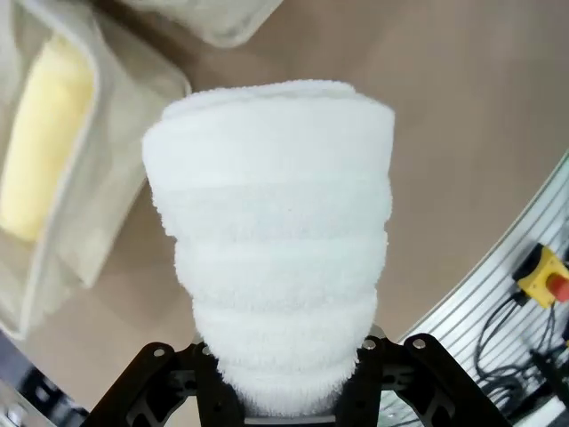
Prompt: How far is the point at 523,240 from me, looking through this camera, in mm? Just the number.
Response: 431

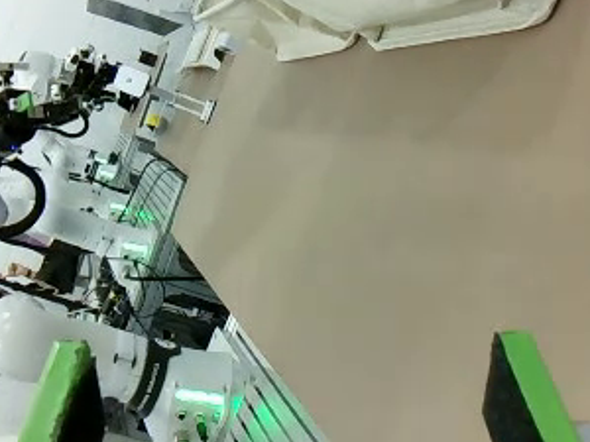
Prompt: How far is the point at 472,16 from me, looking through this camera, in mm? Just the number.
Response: 475

